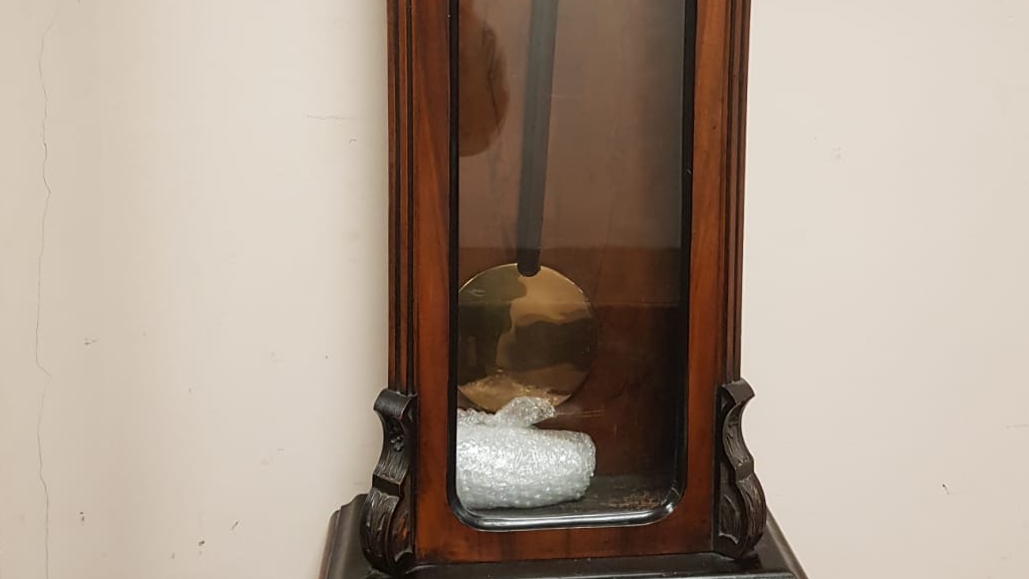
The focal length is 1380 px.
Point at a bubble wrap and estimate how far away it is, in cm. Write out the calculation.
Location: (520, 459)
Edges: (457, 452), (594, 465)
Apparent span = √((594 - 457)² + (465 - 452)²) = 138 px
Physical span ≈ 11.6 cm
Distance from the camera = focal length · physical span / apparent span = 1380 · 11.6 / 138 = 116.0 cm
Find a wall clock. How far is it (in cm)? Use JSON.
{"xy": [566, 15], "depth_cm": 117.0}
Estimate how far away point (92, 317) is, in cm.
131.8
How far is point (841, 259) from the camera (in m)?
1.418
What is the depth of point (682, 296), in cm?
116.3
